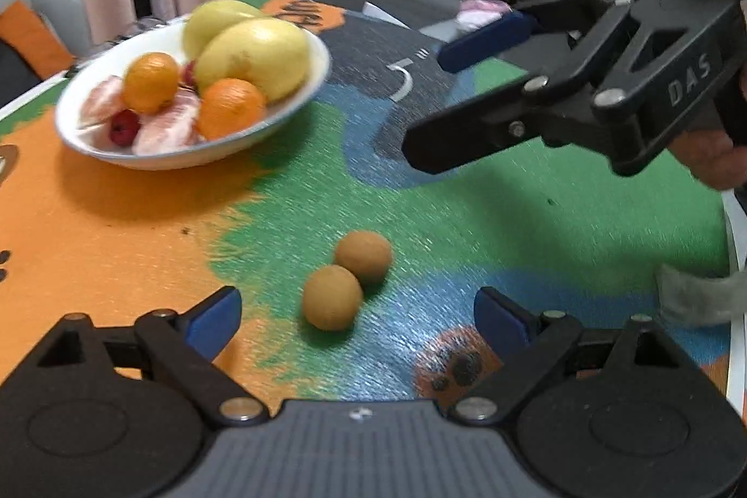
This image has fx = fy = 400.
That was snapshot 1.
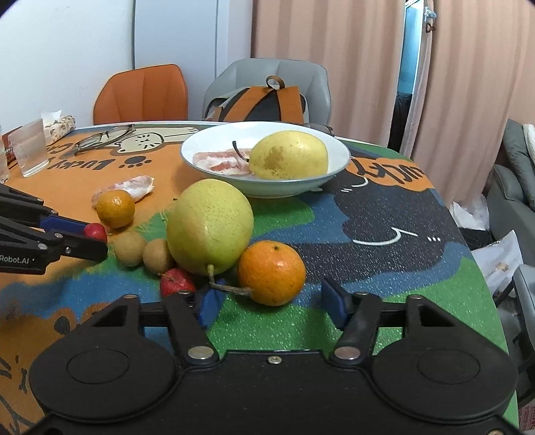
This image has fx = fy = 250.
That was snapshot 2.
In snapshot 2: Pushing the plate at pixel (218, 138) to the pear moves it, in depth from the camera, closer
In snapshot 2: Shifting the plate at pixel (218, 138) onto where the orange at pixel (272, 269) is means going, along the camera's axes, 7.9 cm right, 14.5 cm down and 19.8 cm back.
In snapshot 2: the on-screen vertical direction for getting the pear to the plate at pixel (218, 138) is up
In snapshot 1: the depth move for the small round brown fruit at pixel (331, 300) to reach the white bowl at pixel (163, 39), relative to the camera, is farther
